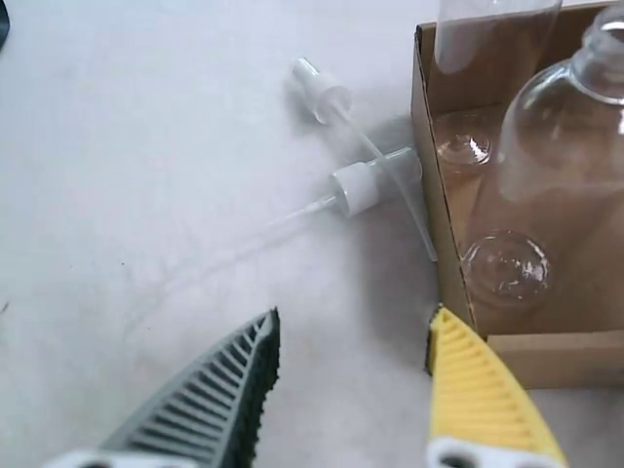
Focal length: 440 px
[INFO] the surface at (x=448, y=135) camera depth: 18 centimeters
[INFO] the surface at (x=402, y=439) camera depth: 14 centimeters
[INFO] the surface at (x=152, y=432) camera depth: 8 centimeters
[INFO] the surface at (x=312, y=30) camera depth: 23 centimeters
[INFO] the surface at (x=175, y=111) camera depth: 21 centimeters
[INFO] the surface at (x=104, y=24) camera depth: 24 centimeters
